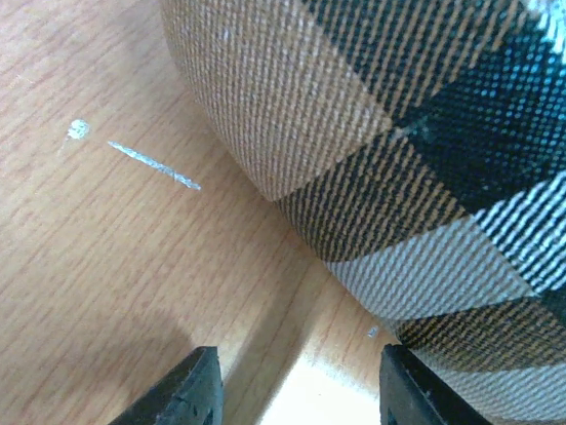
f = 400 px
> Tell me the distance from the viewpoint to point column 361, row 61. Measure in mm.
56 mm
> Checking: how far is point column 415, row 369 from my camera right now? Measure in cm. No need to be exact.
8 cm
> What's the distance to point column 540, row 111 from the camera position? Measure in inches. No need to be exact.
2 in
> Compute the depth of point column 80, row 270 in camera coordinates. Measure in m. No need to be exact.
0.09 m
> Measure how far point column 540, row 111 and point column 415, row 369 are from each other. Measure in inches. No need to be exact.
2 in
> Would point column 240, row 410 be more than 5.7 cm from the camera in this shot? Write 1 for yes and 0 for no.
1
